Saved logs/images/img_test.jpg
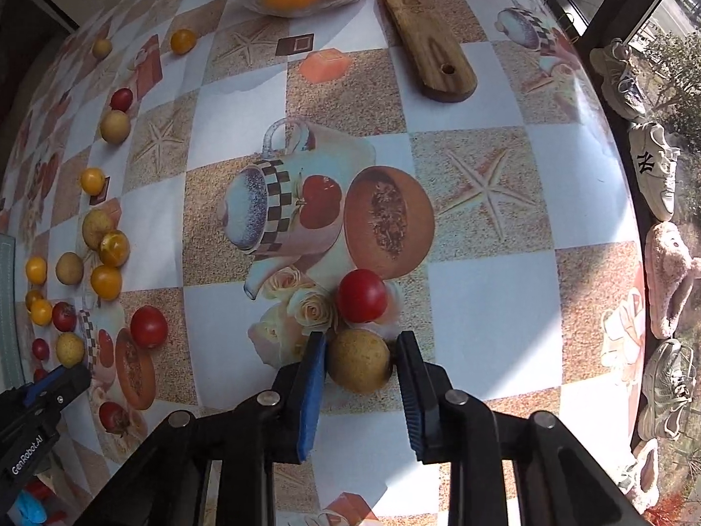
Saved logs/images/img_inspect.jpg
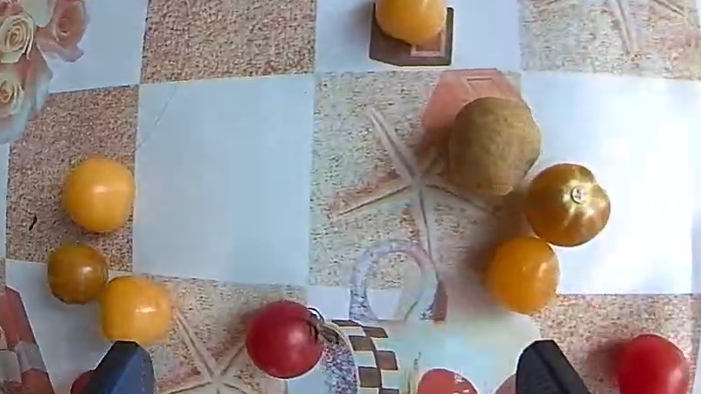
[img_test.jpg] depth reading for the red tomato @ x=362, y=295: 11.7cm
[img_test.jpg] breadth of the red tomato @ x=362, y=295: 2.1cm
